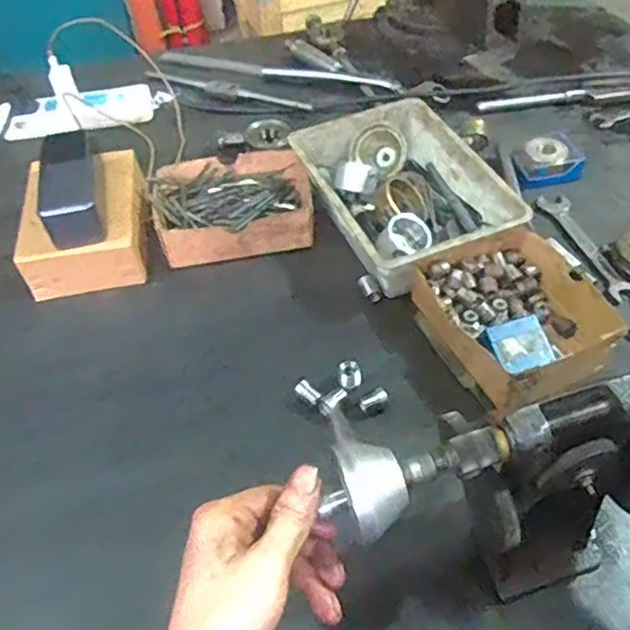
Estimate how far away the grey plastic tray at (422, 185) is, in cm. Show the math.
Edges: (304, 127), (402, 295)
Real size: about 21.4 cm
Size in pixels = sqrt((402 - 304)^2 + (295 - 127)^2) = 194 px
Focal length: about 630 px
Distance from the camera = focal length * real size / size in pixels = 630 * 21.4 / 194 = 69.5 cm
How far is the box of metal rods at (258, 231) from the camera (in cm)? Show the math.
Edges: (151, 219), (312, 195)
Real size: about 18.3 cm
Size in pixels = sqrt((312 - 151)^2 + (219 - 195)^2) = 163 px
Distance from the camera = focal length * real size / size in pixels = 630 * 18.3 / 163 = 70.7 cm
